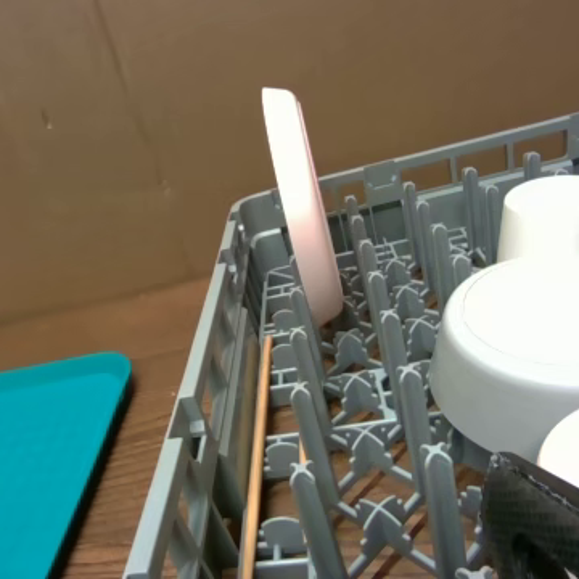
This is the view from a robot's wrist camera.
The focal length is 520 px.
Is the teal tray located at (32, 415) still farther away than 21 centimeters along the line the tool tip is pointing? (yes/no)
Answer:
Yes
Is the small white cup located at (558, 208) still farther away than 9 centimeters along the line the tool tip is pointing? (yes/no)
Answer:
Yes
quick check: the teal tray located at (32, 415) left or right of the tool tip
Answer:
Left
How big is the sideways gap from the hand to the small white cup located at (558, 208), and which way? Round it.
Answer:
Right by 7 inches
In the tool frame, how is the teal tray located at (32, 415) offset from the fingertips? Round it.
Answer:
Left by 7 inches / down by 9 inches / forward by 12 inches
